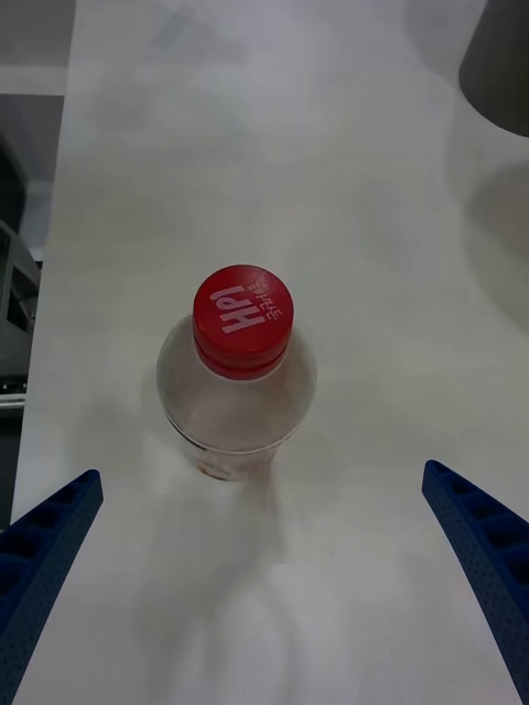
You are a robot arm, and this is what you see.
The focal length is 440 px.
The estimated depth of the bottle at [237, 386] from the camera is 0.15 m.
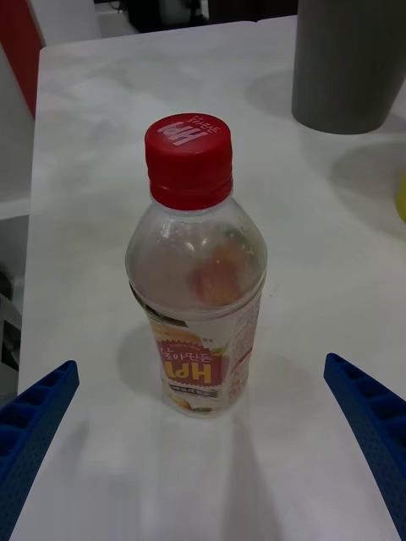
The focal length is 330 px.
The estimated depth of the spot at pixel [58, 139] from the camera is 0.53 m.
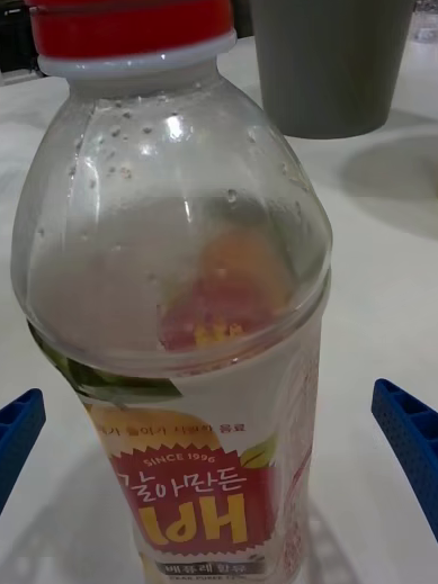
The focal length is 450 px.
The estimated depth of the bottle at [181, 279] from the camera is 0.07 m.
